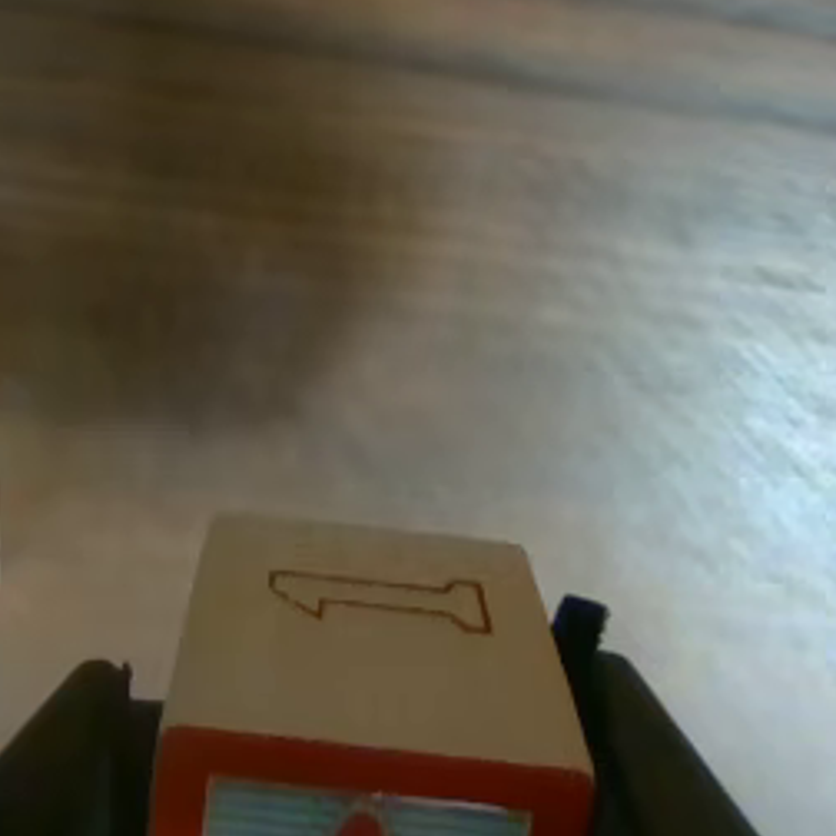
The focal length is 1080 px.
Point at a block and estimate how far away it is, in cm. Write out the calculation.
Pixel: (373, 791)
Edge pixels: (163, 720), (583, 749)
Span in the image = √((583 - 163)² + (749 - 720)²) = 421 px
Real span ≈ 2.9 cm
Depth = focal length · real span / span in the image = 1080 · 2.9 / 421 = 7.4 cm
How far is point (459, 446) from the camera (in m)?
0.123
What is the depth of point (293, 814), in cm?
7.3
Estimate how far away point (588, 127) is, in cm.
10.0
